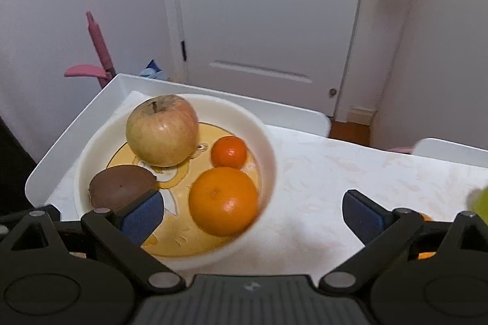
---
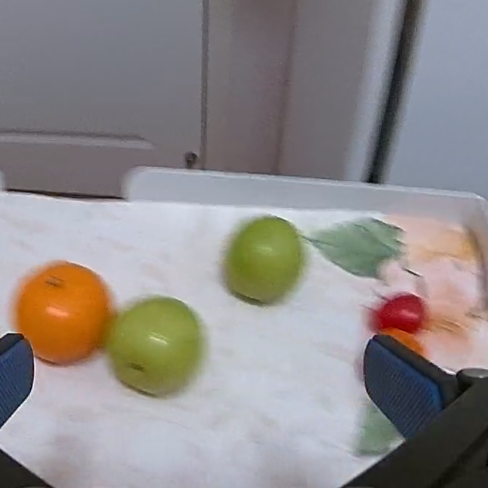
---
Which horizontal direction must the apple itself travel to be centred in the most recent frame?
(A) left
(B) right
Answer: (B) right
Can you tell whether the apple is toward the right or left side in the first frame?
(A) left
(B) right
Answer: (A) left
